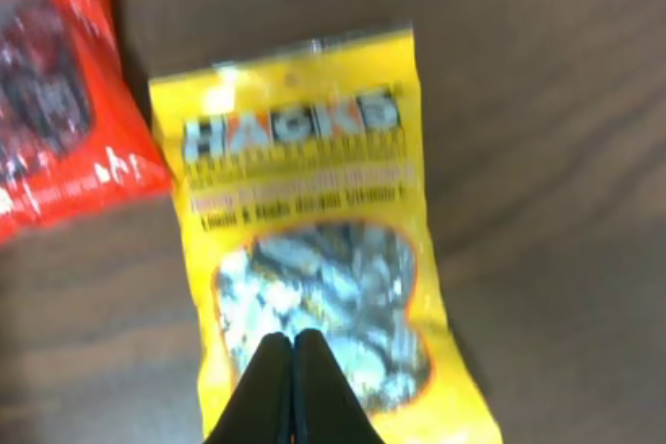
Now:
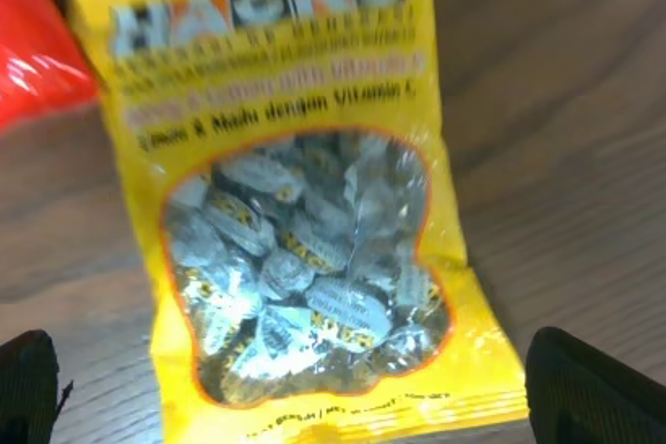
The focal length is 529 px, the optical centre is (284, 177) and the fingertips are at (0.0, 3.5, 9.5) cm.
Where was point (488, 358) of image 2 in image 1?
[462, 406]
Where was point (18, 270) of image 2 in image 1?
[97, 319]
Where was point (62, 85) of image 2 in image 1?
[145, 178]
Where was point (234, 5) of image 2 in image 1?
[274, 125]
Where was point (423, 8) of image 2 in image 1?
[413, 132]
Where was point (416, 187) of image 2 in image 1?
[407, 267]
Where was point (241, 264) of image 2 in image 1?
[272, 320]
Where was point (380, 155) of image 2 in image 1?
[380, 241]
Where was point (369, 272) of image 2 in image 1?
[370, 331]
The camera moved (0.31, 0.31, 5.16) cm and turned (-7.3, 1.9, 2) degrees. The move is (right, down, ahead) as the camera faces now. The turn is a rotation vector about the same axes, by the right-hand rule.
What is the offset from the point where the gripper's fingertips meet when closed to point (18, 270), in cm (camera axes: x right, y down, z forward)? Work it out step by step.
In image 1: (97, 319)
Lens distortion: small
With the camera's turn undone = (97, 319) rotated by (7.3, -1.9, -2) degrees = (86, 257)
Disparity in x = 86 - 18 = 68 px
Pixels from centre = 86 - 284 = -198 px
Depth = (focal length * move right - pixels from centre * move ahead) / disparity = (529 * 0.31 - (-198) * 5.16) / 68 = (163.99 - (-1021.68)) / 68 = 1185.67 / 68 = 17.4 cm
Right of the camera = (x - centre x) * depth / focal length = (18 - 284) * 17.4 / 529 = -8.7 cm
Down from the camera = (y - centre y) * depth / focal length = (270 - 177) * 17.4 / 529 = 3.1 cm
From the fingertips = (right, down, depth) - fingertips = (-8.7, 3.1, 17.4) - (0.0, 3.5, 9.5) = (-8.7, -0.4, 7.9) cm
Is that point where the fingertips would close? no
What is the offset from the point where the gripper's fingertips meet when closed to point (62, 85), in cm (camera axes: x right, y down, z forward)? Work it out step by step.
In image 1: (145, 178)
Lens distortion: small
With the camera's turn undone = (145, 178) rotated by (7.3, -1.9, -2) degrees = (124, 115)
Disparity in x = 124 - 62 = 62 px
Pixels from centre = 124 - 284 = -160 px
Depth = (focal length * move right - pixels from centre * move ahead) / disparity = (529 * 0.31 - (-160) * 5.16) / 62 = (163.99 - (-825.6)) / 62 = 989.59 / 62 = 16.0 cm
Right of the camera = (x - centre x) * depth / focal length = (62 - 284) * 16.0 / 529 = -6.7 cm
Down from the camera = (y - centre y) * depth / focal length = (85 - 177) * 16.0 / 529 = -2.8 cm
From the fingertips = (right, down, depth) - fingertips = (-6.7, -2.8, 16.0) - (0.0, 3.5, 9.5) = (-6.7, -6.3, 6.5) cm
Is that point where the fingertips would close? no
